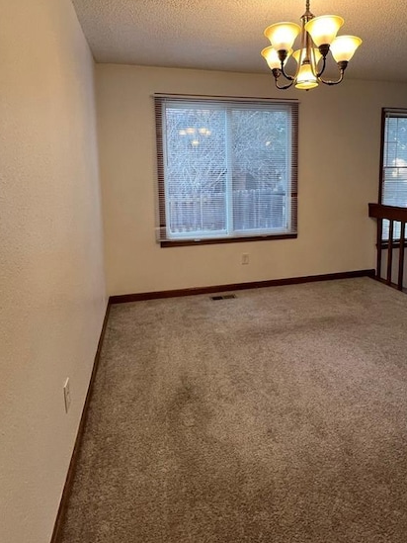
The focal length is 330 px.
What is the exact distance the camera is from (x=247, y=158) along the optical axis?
3.38 meters

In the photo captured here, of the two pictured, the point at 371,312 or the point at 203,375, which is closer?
the point at 203,375

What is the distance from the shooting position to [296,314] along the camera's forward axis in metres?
3.11

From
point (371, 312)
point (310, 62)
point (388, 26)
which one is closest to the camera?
point (310, 62)

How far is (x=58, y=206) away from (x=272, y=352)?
5.75 feet

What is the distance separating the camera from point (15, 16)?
938 millimetres

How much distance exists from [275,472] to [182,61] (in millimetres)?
3140

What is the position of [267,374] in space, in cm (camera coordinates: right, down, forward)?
(42, 63, 225)

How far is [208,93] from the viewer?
124 inches

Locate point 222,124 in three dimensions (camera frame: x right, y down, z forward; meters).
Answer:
(0.20, -1.55, 3.25)

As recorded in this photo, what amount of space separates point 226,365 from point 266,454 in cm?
75

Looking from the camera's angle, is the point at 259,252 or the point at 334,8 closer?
the point at 334,8

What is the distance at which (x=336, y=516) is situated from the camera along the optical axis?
1.37 metres

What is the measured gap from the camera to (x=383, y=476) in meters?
1.51

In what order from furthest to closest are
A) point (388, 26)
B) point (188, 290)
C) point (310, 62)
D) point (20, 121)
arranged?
point (188, 290) → point (388, 26) → point (310, 62) → point (20, 121)

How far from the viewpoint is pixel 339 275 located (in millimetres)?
3997

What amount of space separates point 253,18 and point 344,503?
264cm

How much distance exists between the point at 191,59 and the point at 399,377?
301 centimetres

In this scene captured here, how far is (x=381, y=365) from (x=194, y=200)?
2218mm

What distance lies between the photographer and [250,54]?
8.66ft

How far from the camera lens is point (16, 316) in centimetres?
99

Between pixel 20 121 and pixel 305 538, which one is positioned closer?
pixel 20 121

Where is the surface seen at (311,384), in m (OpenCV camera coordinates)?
(0.67, 0.66, 2.12)
